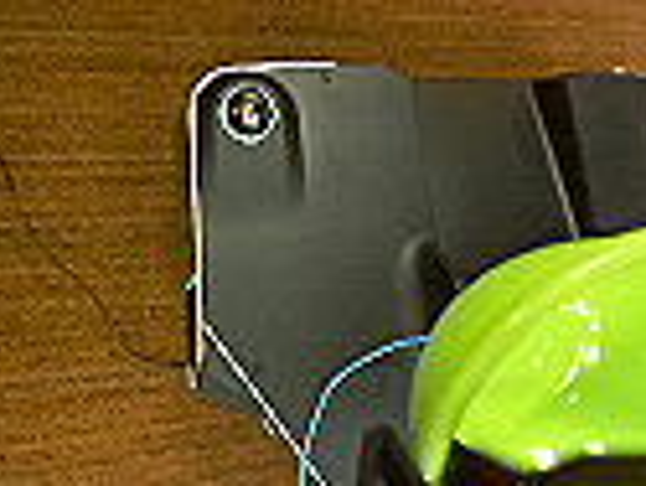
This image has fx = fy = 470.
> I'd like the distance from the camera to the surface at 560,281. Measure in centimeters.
10.8
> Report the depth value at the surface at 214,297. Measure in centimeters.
40.7
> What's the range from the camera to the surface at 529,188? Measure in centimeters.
53.6
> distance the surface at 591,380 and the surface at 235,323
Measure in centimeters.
31.1
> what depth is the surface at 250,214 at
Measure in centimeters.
43.0
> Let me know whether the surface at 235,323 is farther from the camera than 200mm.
yes
